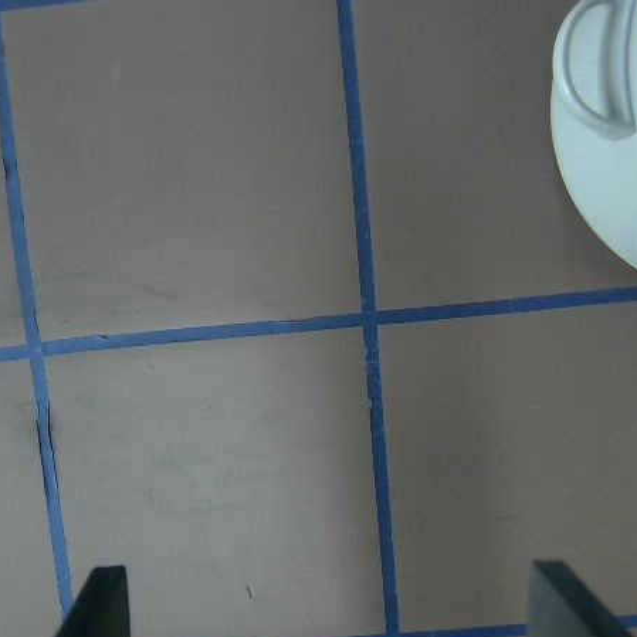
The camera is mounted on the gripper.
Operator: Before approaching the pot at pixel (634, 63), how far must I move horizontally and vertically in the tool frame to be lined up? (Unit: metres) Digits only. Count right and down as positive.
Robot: (0.162, -0.175)
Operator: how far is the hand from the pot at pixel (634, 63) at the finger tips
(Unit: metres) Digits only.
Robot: 0.295
